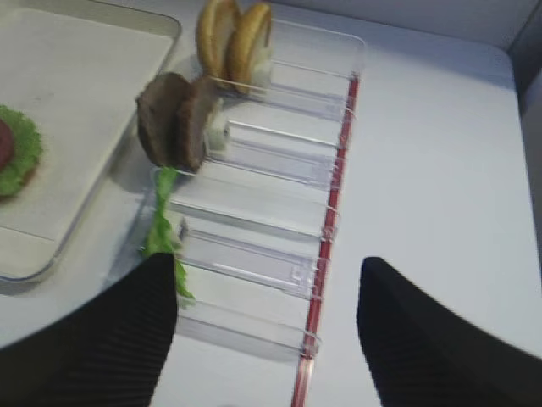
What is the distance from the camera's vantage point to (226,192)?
422mm

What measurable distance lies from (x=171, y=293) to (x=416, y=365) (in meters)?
0.065

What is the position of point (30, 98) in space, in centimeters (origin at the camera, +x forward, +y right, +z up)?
(46.9, -27.4, 10.3)

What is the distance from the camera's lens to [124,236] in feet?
1.281

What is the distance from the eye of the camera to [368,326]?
0.111 meters

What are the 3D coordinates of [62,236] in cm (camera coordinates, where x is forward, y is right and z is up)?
(37.7, -19.1, -4.2)

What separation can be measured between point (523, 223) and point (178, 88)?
36.6 cm

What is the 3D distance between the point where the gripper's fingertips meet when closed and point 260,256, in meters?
0.266

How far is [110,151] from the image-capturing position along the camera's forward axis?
43.6 cm

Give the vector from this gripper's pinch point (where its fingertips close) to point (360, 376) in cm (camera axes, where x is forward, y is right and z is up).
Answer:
(21.4, 7.1, -12.4)

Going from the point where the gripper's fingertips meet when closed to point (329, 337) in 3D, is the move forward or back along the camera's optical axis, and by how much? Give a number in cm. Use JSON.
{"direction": "forward", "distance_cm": 22.9}

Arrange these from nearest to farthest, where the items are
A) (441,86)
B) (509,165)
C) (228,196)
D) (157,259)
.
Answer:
(157,259) → (228,196) → (509,165) → (441,86)

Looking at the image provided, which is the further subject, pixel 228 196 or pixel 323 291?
pixel 228 196

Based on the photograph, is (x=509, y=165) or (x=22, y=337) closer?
(x=22, y=337)

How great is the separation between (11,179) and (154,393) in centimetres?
23.7

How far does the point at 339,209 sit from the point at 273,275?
9.8 centimetres

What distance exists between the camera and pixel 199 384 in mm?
327

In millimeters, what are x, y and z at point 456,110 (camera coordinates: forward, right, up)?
(500, 221, 96)

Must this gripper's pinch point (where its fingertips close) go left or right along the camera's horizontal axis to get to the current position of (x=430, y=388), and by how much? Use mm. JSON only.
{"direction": "right", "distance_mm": 28}

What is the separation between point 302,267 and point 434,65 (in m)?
0.337

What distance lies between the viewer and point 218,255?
384 mm

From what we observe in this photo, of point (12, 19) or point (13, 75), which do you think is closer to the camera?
point (13, 75)

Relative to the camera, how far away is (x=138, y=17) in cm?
53.7

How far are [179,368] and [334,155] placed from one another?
26.0cm

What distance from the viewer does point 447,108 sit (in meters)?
0.501

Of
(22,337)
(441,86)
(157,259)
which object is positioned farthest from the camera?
(441,86)

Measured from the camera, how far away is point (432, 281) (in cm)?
38.2
